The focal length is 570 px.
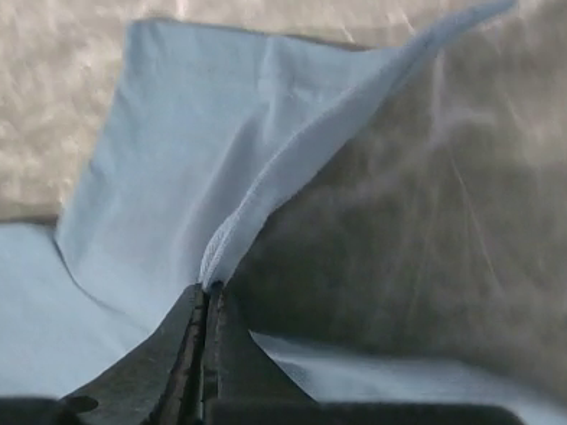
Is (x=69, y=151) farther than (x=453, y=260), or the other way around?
(x=69, y=151)

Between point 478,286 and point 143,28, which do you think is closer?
point 478,286

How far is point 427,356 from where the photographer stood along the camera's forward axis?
0.251 meters

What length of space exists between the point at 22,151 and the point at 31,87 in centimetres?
3.8

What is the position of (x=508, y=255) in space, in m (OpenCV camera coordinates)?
(0.087, 0.017, 0.228)

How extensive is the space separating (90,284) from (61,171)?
2.55 inches

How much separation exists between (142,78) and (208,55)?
0.126 feet

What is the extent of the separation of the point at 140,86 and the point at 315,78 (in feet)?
0.292

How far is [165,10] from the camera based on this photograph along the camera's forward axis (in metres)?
0.257

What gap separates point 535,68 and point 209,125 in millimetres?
133

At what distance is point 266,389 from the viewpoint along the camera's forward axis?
3.14 inches

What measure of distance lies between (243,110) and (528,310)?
5.62 inches

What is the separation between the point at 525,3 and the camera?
205mm

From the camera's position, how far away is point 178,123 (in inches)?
10.51

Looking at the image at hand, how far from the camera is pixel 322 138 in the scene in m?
0.227

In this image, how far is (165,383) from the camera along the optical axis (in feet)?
0.268

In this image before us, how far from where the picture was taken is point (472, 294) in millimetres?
237

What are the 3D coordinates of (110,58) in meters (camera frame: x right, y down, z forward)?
(-0.086, -0.076, 0.275)

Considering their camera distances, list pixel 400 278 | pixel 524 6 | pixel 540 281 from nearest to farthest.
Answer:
1. pixel 524 6
2. pixel 540 281
3. pixel 400 278

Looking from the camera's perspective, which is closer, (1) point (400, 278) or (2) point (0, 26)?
(1) point (400, 278)

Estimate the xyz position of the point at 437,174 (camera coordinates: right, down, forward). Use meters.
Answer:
(0.060, -0.015, 0.230)

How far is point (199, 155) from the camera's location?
0.865 ft

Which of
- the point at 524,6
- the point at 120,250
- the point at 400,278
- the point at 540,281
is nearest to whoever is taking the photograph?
the point at 524,6
